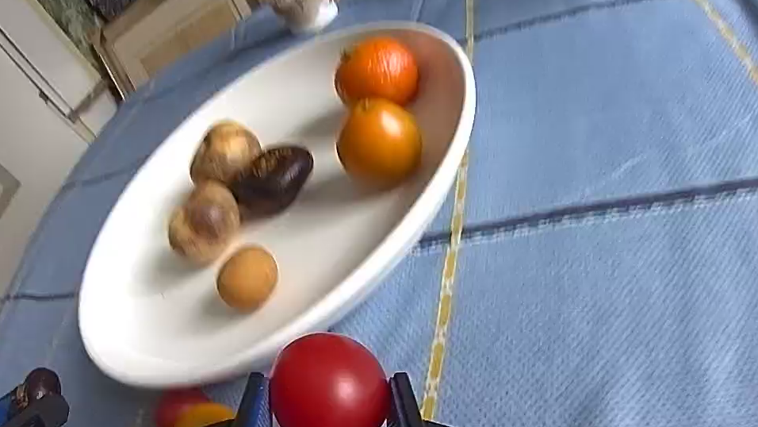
Question: Check whether the small tan fruit at (250, 272) measures more than 10mm from side to side. Return a boolean.
Answer: true

Question: Which has the lower depth value, the cloth at (704, 286) or the orange at (382, 68)?
Answer: cloth

Question: How far off is the small tan fruit at (250, 272) from whoever took this picture? In millimeters, please. Number only.
Answer: 205

